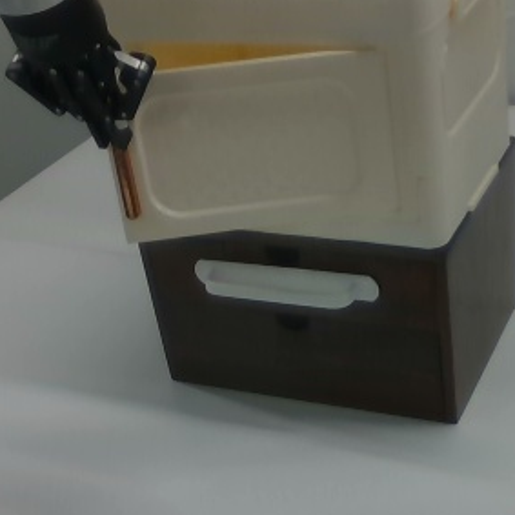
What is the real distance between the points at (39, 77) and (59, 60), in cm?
7.9
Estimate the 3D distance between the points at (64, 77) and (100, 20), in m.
0.07
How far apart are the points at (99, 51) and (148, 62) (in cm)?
4.2
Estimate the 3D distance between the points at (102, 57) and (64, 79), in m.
0.05
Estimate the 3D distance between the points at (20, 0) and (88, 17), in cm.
6.2
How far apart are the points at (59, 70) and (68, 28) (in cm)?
6.6
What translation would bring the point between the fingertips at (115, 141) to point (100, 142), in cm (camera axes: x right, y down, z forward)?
-1.1, 0.4, -1.1
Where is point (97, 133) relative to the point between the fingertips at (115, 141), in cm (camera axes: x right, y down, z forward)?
-1.3, -0.3, -2.0
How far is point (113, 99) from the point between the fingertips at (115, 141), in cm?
5.2
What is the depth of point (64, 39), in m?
0.85
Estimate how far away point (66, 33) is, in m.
0.85
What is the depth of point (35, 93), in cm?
94.7
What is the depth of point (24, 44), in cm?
85.9
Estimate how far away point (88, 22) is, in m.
0.86
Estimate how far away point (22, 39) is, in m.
0.85
